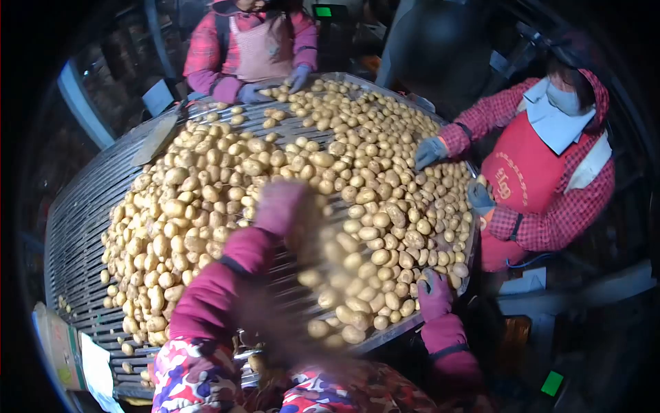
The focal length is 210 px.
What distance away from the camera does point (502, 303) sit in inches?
32.13

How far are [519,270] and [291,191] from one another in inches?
77.84

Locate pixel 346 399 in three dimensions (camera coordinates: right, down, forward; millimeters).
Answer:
(3, 180, 171)

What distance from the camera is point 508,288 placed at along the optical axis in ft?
3.943

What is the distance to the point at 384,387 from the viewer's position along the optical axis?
23.4cm

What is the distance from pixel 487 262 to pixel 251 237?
0.858 metres

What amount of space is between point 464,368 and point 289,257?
480mm

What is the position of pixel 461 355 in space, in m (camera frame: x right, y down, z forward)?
(0.240, 0.256, 0.327)

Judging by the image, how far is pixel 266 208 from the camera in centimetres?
44.4

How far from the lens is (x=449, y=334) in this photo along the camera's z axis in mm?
382

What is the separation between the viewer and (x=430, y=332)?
0.416 m

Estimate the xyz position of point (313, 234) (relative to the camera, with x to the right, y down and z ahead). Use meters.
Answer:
(-0.075, 0.013, 0.529)

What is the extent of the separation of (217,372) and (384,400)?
0.199 m

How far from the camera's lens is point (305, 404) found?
160mm

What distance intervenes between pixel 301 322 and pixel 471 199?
23.47 inches

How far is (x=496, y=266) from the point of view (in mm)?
724

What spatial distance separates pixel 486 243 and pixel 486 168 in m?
0.289

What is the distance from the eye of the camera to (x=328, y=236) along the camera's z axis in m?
0.536
